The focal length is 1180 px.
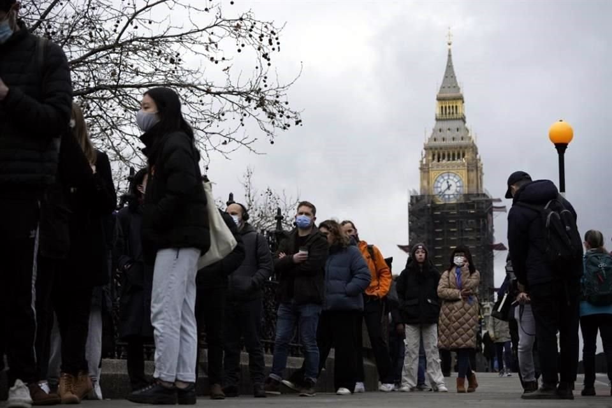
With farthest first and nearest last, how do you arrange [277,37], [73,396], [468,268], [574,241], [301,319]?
[277,37], [468,268], [301,319], [574,241], [73,396]

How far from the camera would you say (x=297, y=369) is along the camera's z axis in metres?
13.2

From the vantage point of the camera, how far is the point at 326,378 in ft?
46.6

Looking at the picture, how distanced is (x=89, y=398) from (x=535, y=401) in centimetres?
355

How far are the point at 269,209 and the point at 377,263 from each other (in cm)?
3981

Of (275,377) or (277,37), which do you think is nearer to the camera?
(275,377)

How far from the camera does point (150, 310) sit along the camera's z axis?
29.0 feet

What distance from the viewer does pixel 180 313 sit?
303 inches

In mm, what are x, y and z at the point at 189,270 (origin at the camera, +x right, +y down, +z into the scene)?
(-762, 434, 7715)

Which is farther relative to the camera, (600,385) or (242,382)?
(600,385)

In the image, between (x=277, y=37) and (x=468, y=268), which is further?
(x=277, y=37)

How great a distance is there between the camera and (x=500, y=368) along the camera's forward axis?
2656 cm

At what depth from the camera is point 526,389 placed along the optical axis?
38.5ft

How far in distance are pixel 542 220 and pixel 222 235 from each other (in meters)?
3.43

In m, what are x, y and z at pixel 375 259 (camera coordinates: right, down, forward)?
(0.84, 0.68, 14.37)

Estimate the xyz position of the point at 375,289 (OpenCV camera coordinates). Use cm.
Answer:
(84, 103, 1429)

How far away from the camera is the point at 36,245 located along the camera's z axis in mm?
6301

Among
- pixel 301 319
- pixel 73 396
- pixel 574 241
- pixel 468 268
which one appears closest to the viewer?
pixel 73 396

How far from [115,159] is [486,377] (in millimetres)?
11254

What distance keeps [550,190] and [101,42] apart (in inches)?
329

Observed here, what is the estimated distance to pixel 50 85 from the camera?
21.1ft

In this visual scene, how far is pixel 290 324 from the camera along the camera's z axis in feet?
39.4

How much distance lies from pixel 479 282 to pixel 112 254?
21.1 feet
